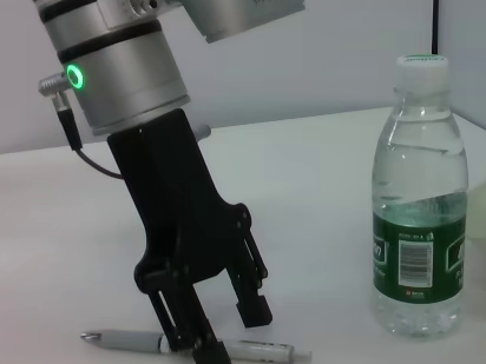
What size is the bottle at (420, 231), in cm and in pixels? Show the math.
Actual span ≈ 18.1 cm
Endpoints: (420, 55), (420, 336)
Span in pixels = 336 - 55 = 281 px
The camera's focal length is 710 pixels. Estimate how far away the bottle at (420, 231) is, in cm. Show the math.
Depth = focal length · actual span / span in pixels = 710 · 18.1 / 281 = 45.7 cm
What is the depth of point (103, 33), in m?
0.35
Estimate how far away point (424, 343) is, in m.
0.46
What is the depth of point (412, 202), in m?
0.43
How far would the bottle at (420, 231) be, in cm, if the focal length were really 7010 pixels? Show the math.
Depth = focal length · actual span / span in pixels = 7010 · 18.1 / 281 = 451.5 cm
